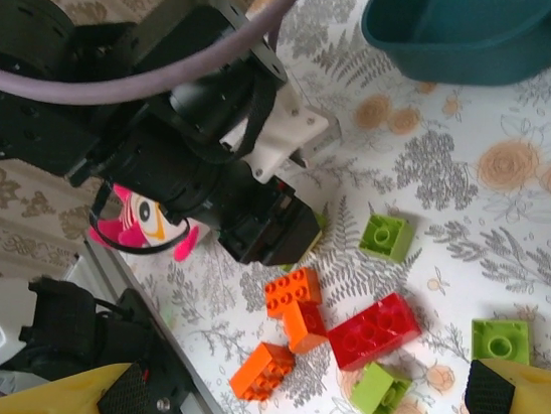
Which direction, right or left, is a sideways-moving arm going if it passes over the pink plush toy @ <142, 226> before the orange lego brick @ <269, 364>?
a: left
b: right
b

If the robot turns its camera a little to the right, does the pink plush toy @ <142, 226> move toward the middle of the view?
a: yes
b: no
b

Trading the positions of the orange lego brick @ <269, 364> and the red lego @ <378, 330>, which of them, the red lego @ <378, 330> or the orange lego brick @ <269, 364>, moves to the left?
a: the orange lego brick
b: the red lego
b

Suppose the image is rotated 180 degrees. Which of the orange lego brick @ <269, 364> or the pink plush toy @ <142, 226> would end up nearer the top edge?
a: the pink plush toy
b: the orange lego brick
b

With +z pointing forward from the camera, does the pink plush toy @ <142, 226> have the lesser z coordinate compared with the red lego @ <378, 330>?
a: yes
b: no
b

